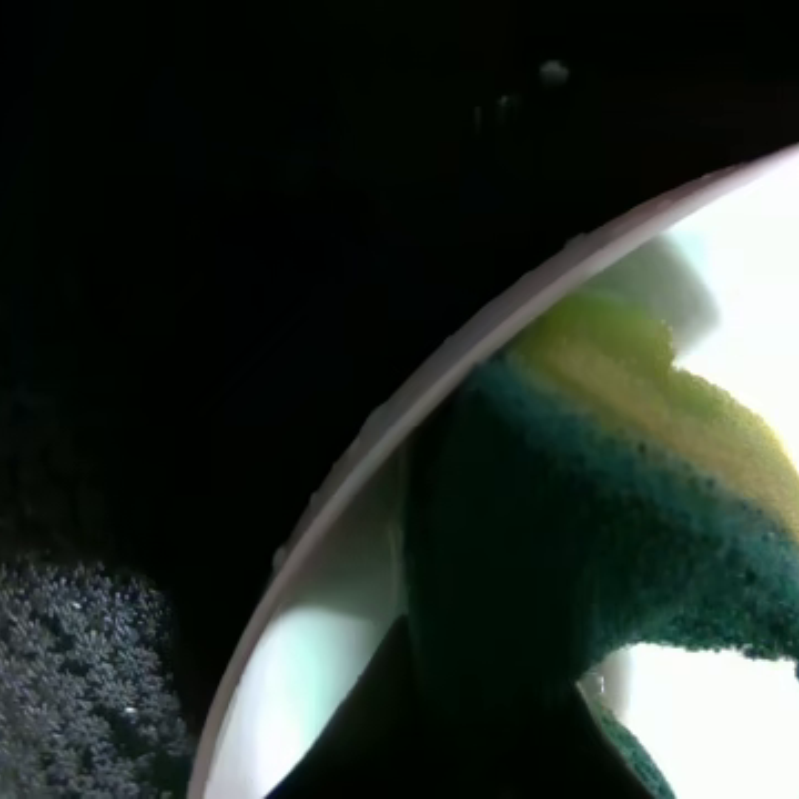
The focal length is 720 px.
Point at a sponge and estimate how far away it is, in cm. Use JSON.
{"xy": [615, 524], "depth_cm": 7.6}
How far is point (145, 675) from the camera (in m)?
0.10
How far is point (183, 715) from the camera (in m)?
0.10
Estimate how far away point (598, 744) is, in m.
0.06
